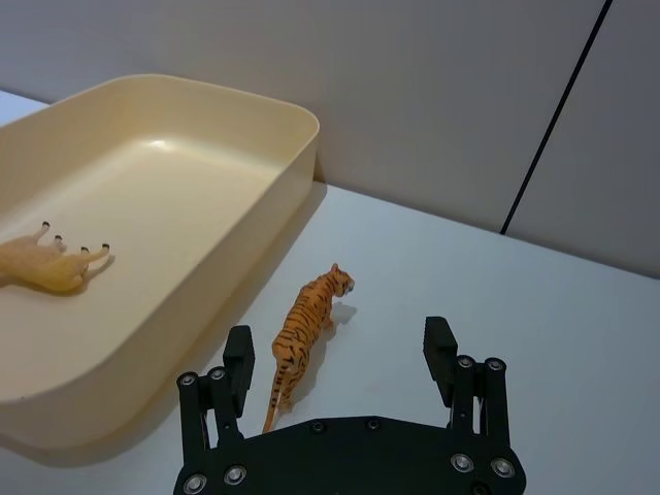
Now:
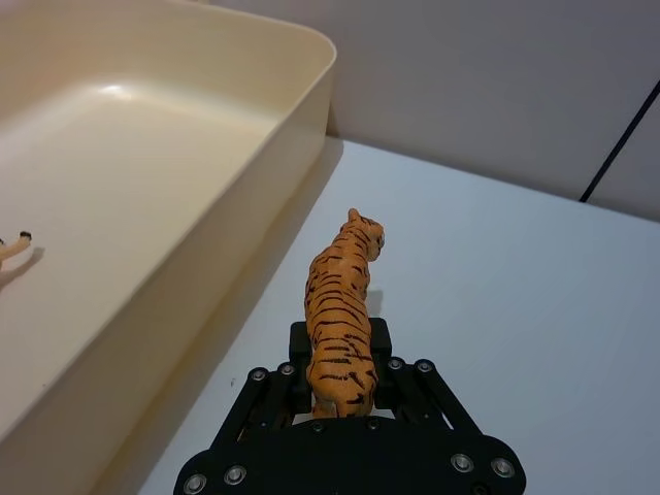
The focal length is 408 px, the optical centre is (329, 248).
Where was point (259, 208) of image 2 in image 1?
[262, 231]
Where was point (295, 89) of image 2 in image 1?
[292, 147]
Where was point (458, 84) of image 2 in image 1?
[406, 148]
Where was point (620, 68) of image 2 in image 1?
[509, 143]
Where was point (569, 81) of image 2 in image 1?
[479, 149]
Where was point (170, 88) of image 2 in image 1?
[201, 143]
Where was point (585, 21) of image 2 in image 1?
[482, 112]
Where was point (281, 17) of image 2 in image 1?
[283, 98]
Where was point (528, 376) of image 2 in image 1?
hidden
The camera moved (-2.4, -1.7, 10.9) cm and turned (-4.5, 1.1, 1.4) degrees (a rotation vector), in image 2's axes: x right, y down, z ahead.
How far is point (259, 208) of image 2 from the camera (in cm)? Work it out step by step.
Same point in image 1: (262, 231)
Lens distortion: small
Without the rotation = (262, 231) rotated by (4.5, -1.1, -1.4) degrees = (253, 200)
Shift in y = 200 - 208 = -8 px, too small to triangulate
Depth by eye ≈ 22.2 cm
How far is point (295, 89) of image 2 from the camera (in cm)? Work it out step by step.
Same point in image 1: (292, 147)
Lens distortion: small
Without the rotation = (292, 147) rotated by (4.5, -1.1, -1.4) degrees = (280, 113)
Shift in y = 113 - 89 = 24 px
Pixels from centre = 113 - 248 = -135 px
Depth = (focal length × move down - pixels from centre × move ahead) / shift = (408 × (-1.7) - (-135) × 10.9) / 24 = (-693.6 - (-1471.5)) / 24 = 777.9 / 24 = 32.4 cm
